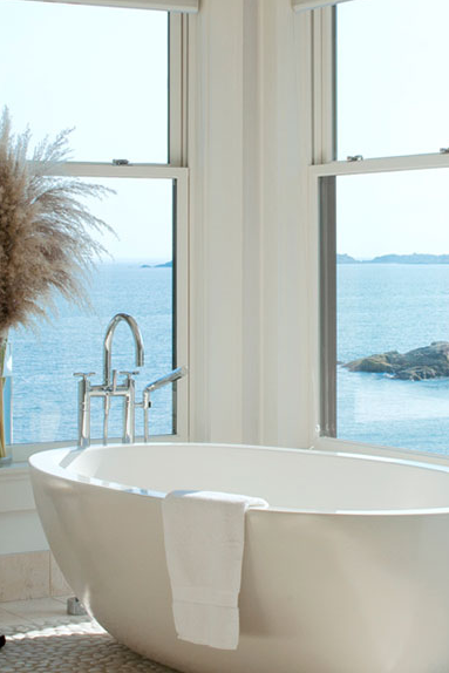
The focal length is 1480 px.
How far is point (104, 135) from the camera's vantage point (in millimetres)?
5653

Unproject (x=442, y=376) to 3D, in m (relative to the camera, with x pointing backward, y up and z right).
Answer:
(-4.99, -0.14, 0.74)

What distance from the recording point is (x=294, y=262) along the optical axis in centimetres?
562

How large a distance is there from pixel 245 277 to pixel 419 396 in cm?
96

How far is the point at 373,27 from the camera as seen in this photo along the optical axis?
5.28m

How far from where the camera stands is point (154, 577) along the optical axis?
4.12m

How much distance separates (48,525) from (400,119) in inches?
72.7

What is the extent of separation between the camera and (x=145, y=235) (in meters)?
5.74

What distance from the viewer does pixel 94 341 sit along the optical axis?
566 centimetres

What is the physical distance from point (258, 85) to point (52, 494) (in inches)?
78.7

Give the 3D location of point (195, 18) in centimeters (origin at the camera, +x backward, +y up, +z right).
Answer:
(-570, 124, -12)

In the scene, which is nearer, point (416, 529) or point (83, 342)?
point (416, 529)

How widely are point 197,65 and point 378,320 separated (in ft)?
4.16

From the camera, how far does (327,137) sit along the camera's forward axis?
5527 millimetres

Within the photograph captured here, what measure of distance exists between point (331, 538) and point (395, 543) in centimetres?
16

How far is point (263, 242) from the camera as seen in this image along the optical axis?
5735 millimetres

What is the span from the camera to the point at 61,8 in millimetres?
5548

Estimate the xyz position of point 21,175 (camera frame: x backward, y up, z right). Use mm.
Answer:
(-5128, 558, -699)

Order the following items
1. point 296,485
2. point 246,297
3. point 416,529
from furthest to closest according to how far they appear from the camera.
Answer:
point 246,297 > point 296,485 > point 416,529

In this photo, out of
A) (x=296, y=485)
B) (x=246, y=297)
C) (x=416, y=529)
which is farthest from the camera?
(x=246, y=297)

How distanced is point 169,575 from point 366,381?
5.22 feet

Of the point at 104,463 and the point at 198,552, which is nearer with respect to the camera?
the point at 198,552

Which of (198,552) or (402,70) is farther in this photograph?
(402,70)
